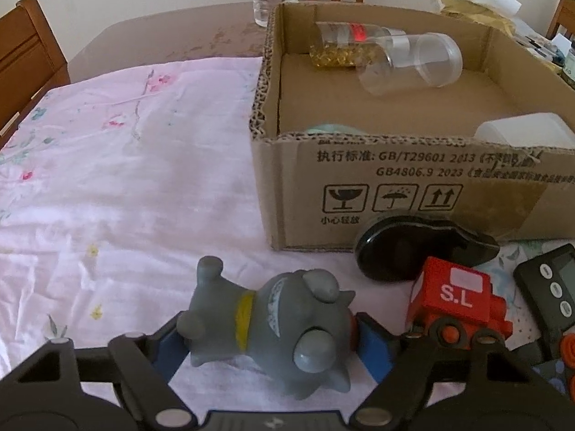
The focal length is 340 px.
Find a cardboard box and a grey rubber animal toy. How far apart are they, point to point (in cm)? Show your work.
Cardboard box: pixel (420, 162), depth ≈ 13.1 cm
Grey rubber animal toy: pixel (294, 325), depth ≈ 11.9 cm
Difference in the image plane ≈ 8.3 cm
Depth difference = 13.1 − 11.9 = 1.2 cm
Distance = √(difference in the image plane² + depth difference²) = √(8.3² + 1.2²) = 8.4 cm
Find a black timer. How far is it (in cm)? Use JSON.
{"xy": [555, 282], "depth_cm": 15.4}
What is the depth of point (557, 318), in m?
0.140
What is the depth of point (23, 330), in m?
0.153
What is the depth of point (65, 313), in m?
0.162
